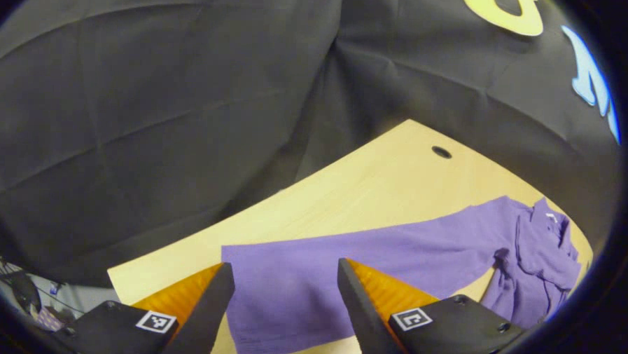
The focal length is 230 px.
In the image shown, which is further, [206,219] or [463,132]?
[206,219]

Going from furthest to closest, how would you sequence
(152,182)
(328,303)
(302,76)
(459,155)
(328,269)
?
(302,76), (152,182), (459,155), (328,269), (328,303)

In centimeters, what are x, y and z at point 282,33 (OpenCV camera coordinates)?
(-10.1, -61.7, 68.2)

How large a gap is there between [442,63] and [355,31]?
0.411 meters

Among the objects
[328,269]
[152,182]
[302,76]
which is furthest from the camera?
[302,76]

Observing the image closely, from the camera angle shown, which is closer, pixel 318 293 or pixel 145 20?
pixel 318 293

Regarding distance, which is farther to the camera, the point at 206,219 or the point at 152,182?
the point at 206,219

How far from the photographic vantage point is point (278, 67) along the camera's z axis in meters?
0.761

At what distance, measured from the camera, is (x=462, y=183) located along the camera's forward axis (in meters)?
0.397

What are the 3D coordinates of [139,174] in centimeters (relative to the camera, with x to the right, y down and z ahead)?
(-55.7, -0.2, 56.3)

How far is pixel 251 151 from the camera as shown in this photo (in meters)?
0.883

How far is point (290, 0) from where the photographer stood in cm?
60.4

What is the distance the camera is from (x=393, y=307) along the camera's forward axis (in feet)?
0.284

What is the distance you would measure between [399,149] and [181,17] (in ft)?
2.382

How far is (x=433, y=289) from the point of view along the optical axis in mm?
203

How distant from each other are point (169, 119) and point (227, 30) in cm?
38.1

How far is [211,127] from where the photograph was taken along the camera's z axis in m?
0.691

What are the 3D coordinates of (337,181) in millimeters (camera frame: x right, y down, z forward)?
(37, 8, 353)

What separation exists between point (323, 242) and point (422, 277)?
13.3cm

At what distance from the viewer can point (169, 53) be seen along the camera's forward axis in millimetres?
449

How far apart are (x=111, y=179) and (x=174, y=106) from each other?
13.48 inches

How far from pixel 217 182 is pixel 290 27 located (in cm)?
76.8

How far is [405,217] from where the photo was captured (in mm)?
300
